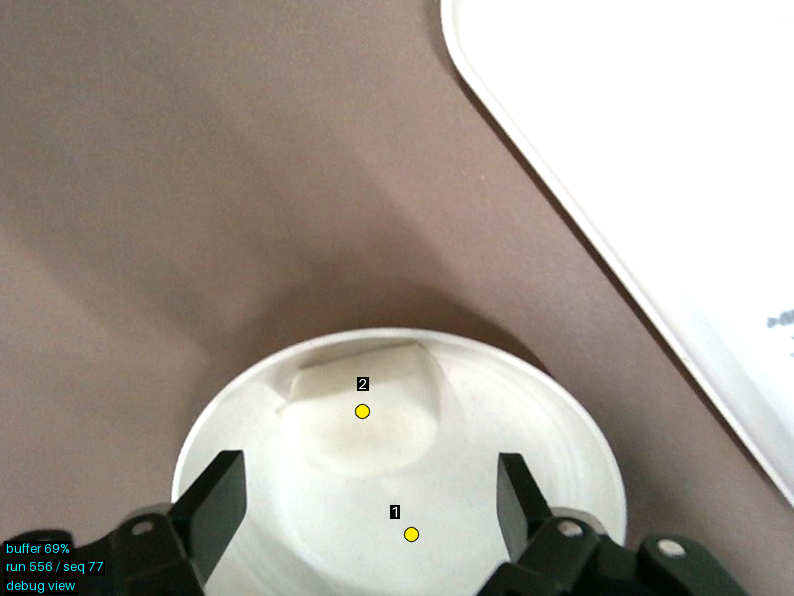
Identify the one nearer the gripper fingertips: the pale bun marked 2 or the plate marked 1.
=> The pale bun
